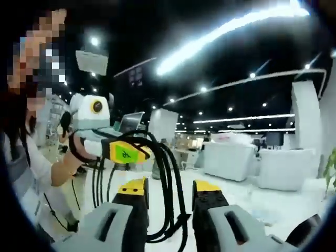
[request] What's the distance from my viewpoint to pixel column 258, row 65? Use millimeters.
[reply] 1782
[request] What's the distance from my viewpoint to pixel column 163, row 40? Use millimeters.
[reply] 1738
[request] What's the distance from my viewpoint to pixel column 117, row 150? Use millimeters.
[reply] 119
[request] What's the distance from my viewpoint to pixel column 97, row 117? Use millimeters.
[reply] 169
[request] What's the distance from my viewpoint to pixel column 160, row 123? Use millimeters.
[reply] 5287
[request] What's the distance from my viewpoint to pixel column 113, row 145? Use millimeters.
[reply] 119
